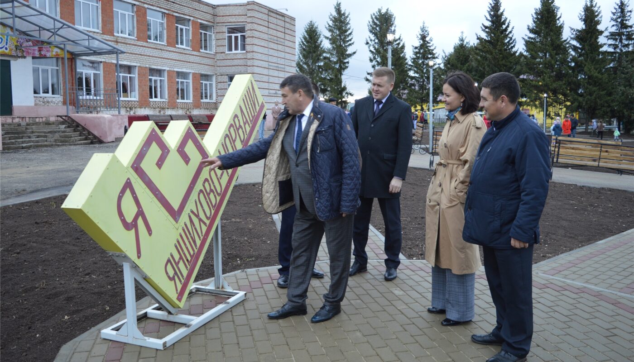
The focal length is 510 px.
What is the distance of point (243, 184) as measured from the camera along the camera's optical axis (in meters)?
11.0

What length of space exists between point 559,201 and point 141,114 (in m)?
25.0

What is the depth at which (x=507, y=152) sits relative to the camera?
3332mm

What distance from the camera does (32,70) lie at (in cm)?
2306

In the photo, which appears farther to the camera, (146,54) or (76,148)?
(146,54)

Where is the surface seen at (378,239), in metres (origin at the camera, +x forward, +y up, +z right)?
(6.96, -0.80, 0.85)

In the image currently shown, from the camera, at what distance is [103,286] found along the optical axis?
5004 mm

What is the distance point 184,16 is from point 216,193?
31827mm

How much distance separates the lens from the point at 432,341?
382cm

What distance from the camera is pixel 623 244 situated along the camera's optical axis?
701 centimetres

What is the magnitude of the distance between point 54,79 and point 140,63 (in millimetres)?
6369

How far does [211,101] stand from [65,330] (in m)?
33.4

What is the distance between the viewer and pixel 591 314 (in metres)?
4.44

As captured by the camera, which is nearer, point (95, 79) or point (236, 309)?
point (236, 309)

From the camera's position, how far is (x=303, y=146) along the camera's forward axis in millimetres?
4098

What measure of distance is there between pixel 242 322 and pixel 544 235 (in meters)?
5.24

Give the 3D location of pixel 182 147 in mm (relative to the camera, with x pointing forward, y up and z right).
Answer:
(3932, 261, -1041)

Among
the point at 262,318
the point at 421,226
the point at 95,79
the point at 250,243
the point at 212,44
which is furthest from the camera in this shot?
the point at 212,44

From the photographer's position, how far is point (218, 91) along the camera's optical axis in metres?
36.4

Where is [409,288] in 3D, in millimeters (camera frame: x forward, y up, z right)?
(4973, -1051, 900)

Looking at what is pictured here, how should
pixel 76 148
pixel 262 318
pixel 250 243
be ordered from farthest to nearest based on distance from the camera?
pixel 76 148 > pixel 250 243 > pixel 262 318

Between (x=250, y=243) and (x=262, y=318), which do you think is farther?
(x=250, y=243)

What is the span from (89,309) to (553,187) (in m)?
10.7
